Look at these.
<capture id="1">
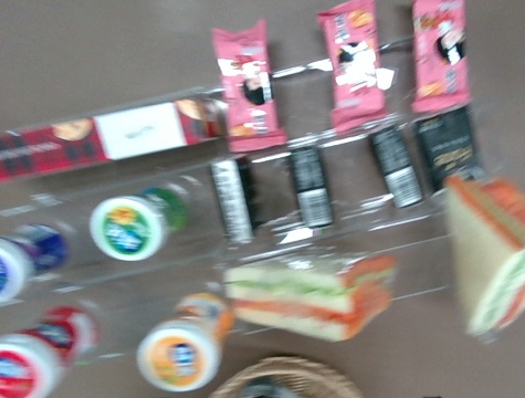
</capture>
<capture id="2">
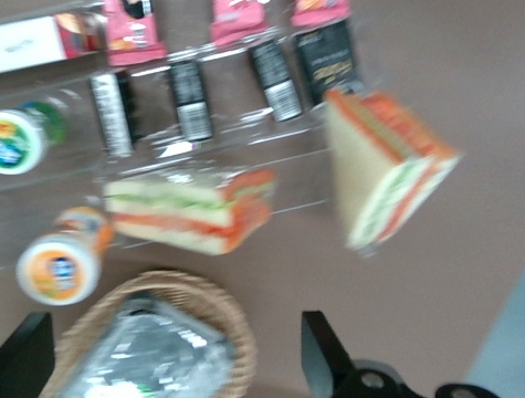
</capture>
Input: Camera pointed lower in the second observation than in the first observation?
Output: yes
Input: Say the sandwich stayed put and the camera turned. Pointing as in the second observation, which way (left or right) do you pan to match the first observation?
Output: left
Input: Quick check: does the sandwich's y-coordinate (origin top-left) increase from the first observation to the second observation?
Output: no
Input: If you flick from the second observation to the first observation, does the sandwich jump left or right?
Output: right
